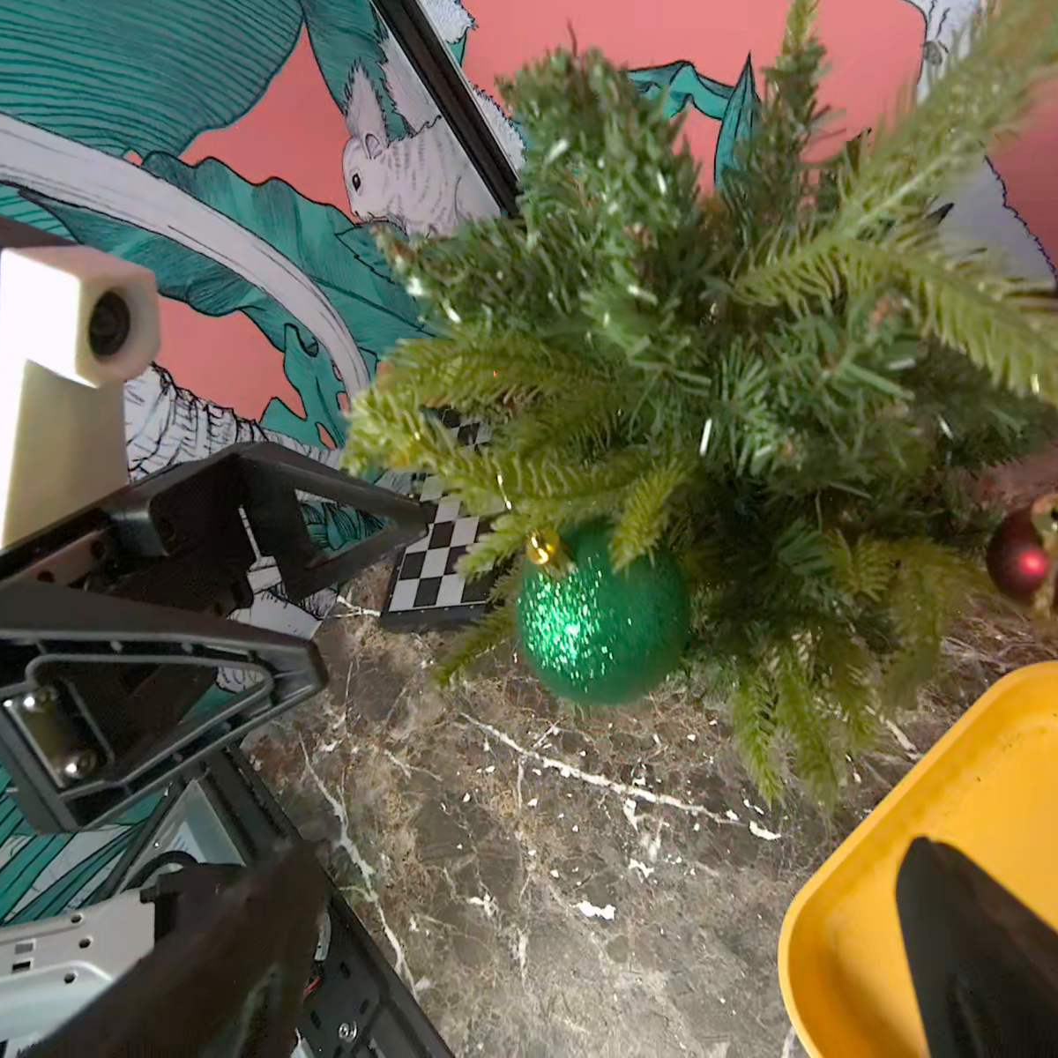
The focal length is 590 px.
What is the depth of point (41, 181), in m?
0.480
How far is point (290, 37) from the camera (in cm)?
58.2
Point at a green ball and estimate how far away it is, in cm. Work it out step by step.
Position in the image: (603, 622)
Opposite edges: (532, 669), (677, 563)
Size in the image = √((677 − 532)² + (669 − 563)²) = 180 px
True size ≈ 5.3 cm
Depth = focal length × true size ÷ size in the image = 590 × 5.3 ÷ 180 = 17.4 cm
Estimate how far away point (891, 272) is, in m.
0.137
